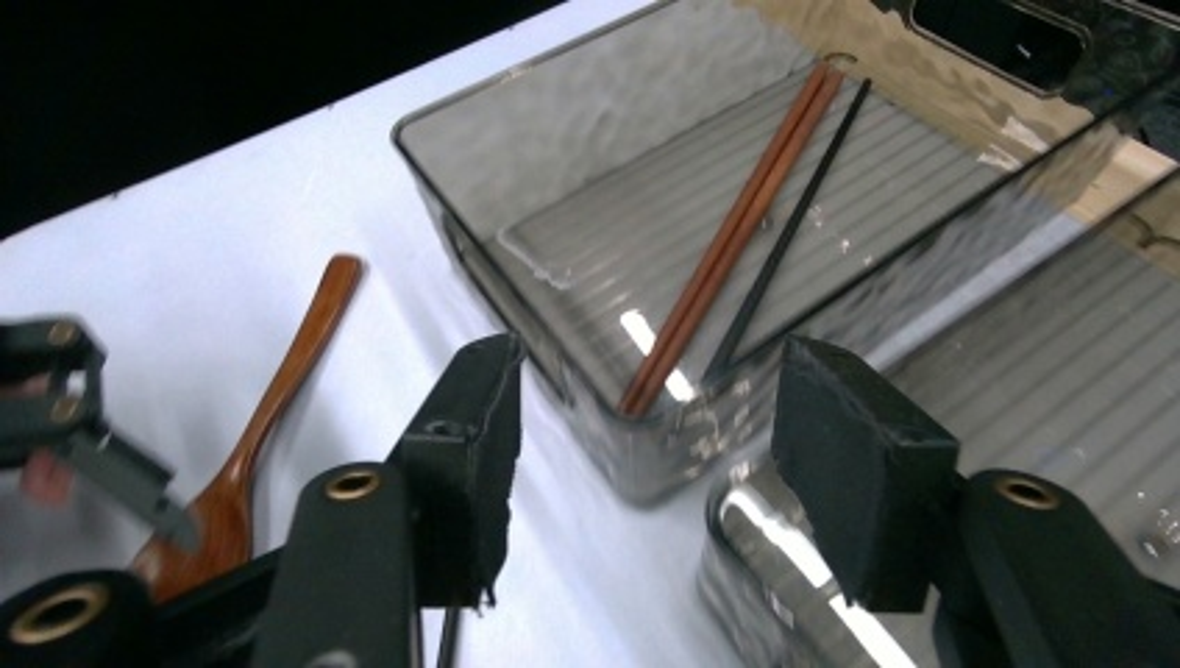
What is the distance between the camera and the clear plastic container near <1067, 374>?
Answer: I'd say 226 millimetres.
